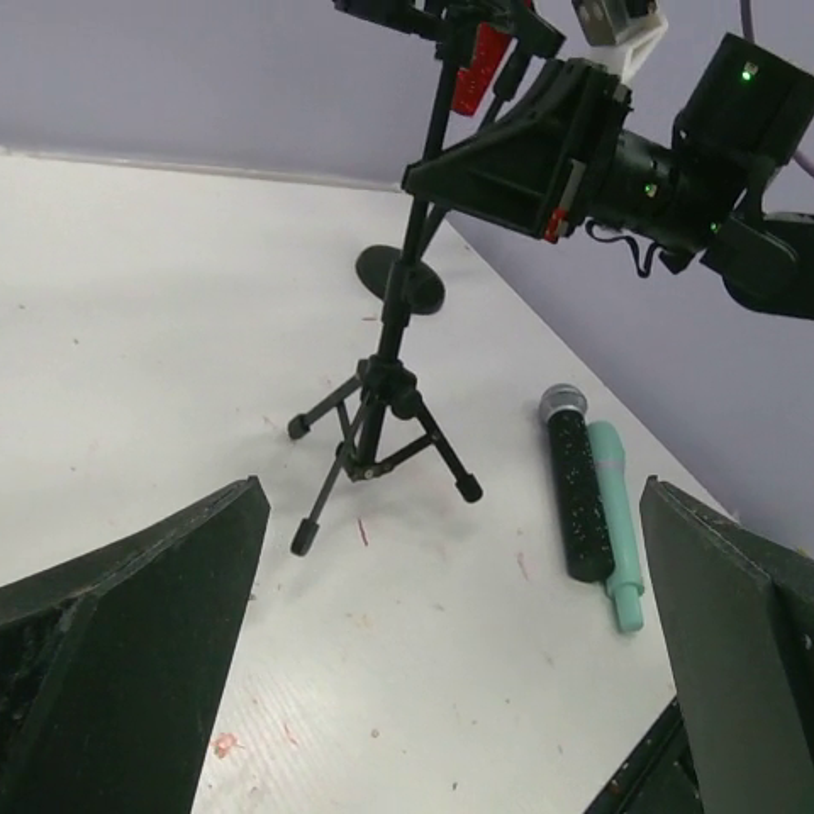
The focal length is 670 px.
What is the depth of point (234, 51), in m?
0.676
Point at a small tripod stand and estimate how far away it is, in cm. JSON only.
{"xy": [384, 382], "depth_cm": 42.3}
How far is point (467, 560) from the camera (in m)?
0.526
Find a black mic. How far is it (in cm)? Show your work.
Position in the image: (584, 526)
Edges: (554, 488), (598, 480)
Apparent size = √((598 − 554)² + (488 − 480)²) = 45 px
Real size ≈ 4.2 cm
Depth = focal length × real size ÷ apparent size = 670 × 4.2 ÷ 45 = 62.5 cm
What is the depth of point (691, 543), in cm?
11.6
